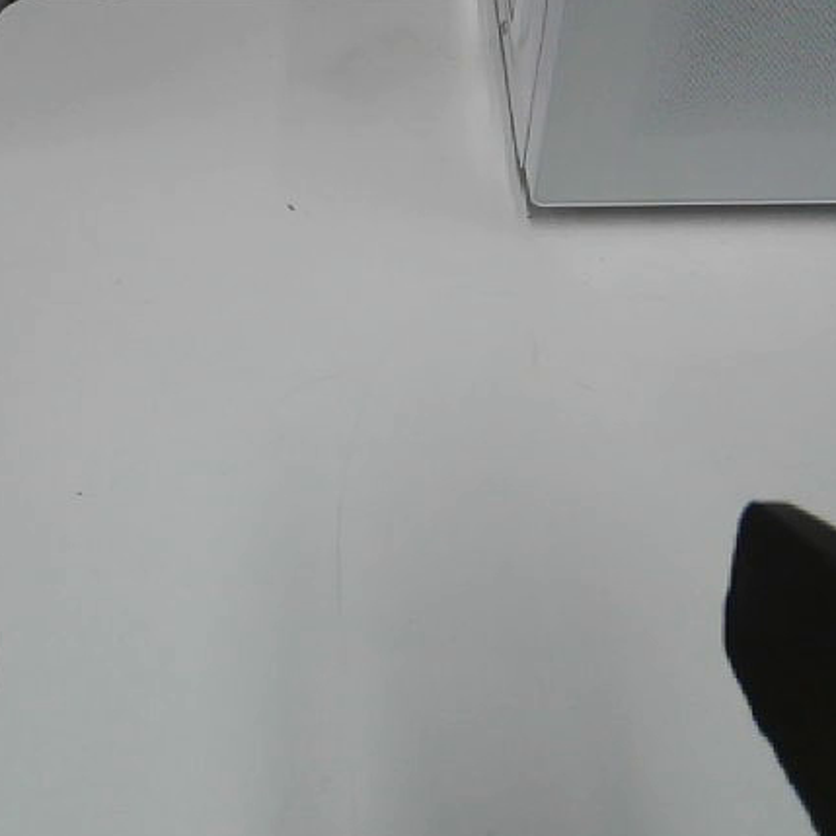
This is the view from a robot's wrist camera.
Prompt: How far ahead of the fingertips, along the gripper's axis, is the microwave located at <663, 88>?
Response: Roughly 374 mm

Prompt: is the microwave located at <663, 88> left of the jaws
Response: No

